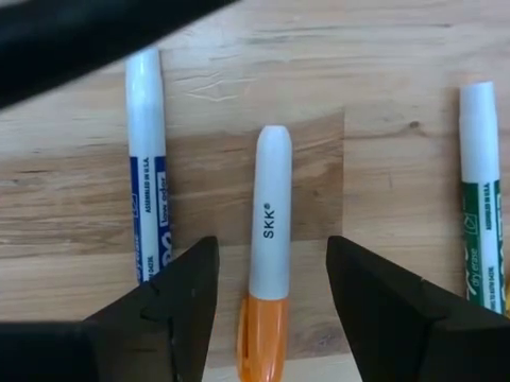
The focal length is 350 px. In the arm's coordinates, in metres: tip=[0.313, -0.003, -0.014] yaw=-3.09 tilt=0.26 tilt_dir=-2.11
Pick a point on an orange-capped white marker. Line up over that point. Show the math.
Orange-capped white marker: at (268, 233)
Going straight down, the gripper lands at: (276, 254)
Offset right in the picture ~ -0.005 m
Offset up in the picture ~ 0.009 m
Picture right, in the arm's axes = (cos(yaw), sin(yaw)) = (cos(-3.09), sin(-3.09)) = (-0.999, -0.052)
Picture up, in the arm's axes = (-sin(yaw), cos(yaw)) = (0.052, -0.999)
Move = offset right * picture right + offset up * picture up = -0.005 * (-0.999, -0.052) + 0.009 * (0.052, -0.999) = (0.005, -0.009) m
New position = tip + move = (0.313, -0.003) + (0.005, -0.009) = (0.318, -0.012) m
Length of the move = sqrt(0.005**2 + (-0.009)**2) = 0.010 m
Lined up to begin with (within 0.02 m)? 0.010 < 0.02, so yes
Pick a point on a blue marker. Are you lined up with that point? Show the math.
Blue marker: at (147, 169)
Going straight down, the gripper lands at: (276, 254)
Offset right in the picture ~ -0.038 m
Offset up in the picture ~ 0.028 m
Picture right, in the arm's axes = (cos(yaw), sin(yaw)) = (cos(-3.09), sin(-3.09)) = (-0.999, -0.052)
Picture up, in the arm's axes = (-sin(yaw), cos(yaw)) = (0.052, -0.999)
Move = offset right * picture right + offset up * picture up = -0.038 * (-0.999, -0.052) + 0.028 * (0.052, -0.999) = (0.039, -0.026) m
New position = tip + move = (0.313, -0.003) + (0.039, -0.026) = (0.352, -0.029) m
Length of the move = sqrt(0.039**2 + (-0.026)**2) = 0.047 m
Lined up (within 0.02 m)? 0.047 >= 0.02, so no
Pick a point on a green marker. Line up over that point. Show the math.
Green marker: at (481, 191)
Going straight down, the gripper lands at: (276, 254)
Offset right in the picture ~ 0.063 m
Offset up in the picture ~ 0.020 m
Picture right, in the arm's axes = (cos(yaw), sin(yaw)) = (cos(-3.09), sin(-3.09)) = (-0.999, -0.052)
Picture up, in the arm's axes = (-sin(yaw), cos(yaw)) = (0.052, -0.999)
Move = offset right * picture right + offset up * picture up = 0.063 * (-0.999, -0.052) + 0.020 * (0.052, -0.999) = (-0.062, -0.023) m
New position = tip + move = (0.313, -0.003) + (-0.062, -0.023) = (0.251, -0.026) m
Length of the move = sqrt((-0.062)**2 + (-0.023)**2) = 0.066 m
Lined up to begin with (within 0.02 m)? 0.066 >= 0.02, so no
